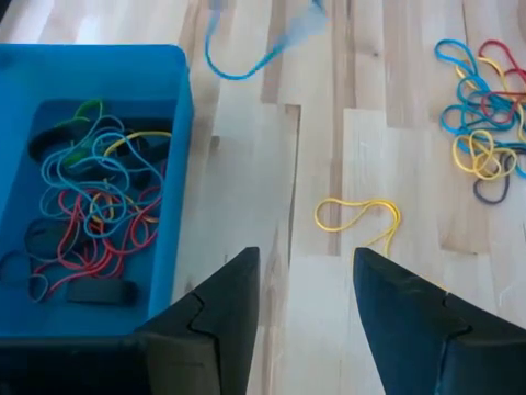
If I wanted my jaws lined up with the blue bin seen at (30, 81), how far would I slide sideways (cm)? A rough figure will do. Reply in plain English. -> Best guess: 26 centimetres to the left.
Advance the TCP 16 centimetres along its approach direction: would it remain short of the blue bin? -> yes
